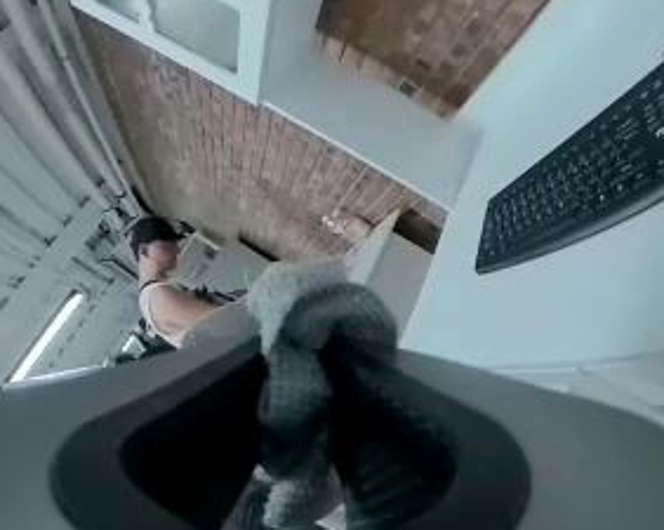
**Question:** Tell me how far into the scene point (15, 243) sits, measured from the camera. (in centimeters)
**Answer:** It's about 233.6 cm away.

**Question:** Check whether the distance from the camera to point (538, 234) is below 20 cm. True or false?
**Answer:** false

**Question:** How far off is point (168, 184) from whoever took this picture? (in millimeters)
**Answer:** I'd estimate 2679 mm.

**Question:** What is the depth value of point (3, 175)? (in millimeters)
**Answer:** About 1824 mm from the camera.

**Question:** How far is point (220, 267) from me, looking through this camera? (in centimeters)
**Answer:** Roughly 276.5 cm from the viewpoint.

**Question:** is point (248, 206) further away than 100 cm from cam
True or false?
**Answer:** true

